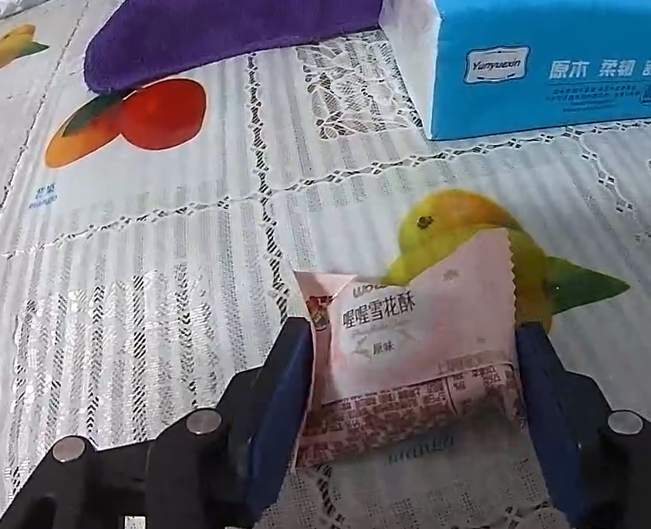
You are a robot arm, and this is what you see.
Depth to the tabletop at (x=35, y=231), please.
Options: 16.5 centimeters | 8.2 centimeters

16.5 centimeters

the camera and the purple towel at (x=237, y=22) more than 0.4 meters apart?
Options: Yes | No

No

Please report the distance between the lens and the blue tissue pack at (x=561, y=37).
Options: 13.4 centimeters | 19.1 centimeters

13.4 centimeters

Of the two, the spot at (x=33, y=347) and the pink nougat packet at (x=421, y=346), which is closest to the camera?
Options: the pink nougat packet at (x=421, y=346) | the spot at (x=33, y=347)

the pink nougat packet at (x=421, y=346)

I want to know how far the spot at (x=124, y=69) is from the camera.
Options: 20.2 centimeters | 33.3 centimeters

20.2 centimeters

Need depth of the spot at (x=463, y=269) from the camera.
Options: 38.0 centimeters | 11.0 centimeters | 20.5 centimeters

11.0 centimeters

